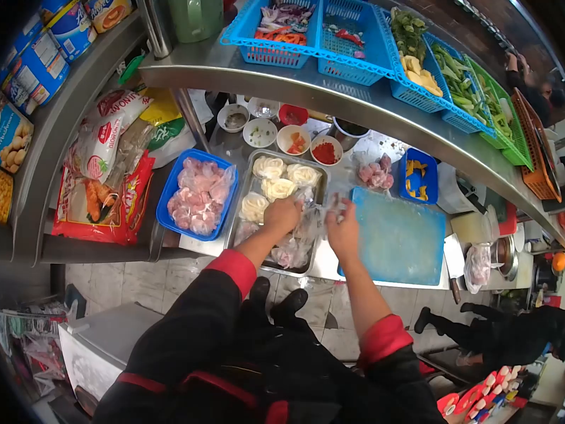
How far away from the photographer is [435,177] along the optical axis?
2.302ft

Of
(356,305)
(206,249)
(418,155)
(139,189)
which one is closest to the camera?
(356,305)

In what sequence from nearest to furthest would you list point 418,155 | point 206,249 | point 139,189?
point 139,189 < point 206,249 < point 418,155

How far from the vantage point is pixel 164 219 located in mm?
483

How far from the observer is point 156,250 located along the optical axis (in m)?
0.525

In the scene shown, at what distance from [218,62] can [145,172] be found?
1.208 feet

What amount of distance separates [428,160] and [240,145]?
0.723 metres

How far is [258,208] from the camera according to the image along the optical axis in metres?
0.619

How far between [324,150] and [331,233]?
13.58 inches

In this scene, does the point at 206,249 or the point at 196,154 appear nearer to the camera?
the point at 196,154

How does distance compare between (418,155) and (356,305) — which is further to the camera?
(418,155)

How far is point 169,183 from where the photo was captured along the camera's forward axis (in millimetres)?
477

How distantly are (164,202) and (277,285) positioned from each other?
112.3 centimetres

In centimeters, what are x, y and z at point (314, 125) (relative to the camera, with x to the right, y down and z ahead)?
(11.1, -31.7, 74.5)

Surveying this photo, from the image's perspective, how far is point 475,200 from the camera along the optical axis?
1.765ft

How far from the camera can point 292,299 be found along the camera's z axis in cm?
131.3

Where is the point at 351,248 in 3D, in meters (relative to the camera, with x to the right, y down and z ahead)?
(0.150, 0.080, 0.454)

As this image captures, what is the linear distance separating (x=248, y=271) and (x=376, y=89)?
37.4 centimetres

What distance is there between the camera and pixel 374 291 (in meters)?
0.402

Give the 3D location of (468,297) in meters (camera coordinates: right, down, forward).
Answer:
(1.900, 0.908, 1.506)

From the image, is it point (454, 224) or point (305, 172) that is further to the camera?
point (454, 224)

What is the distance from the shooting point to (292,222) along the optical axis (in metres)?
0.536

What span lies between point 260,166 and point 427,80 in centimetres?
51.6
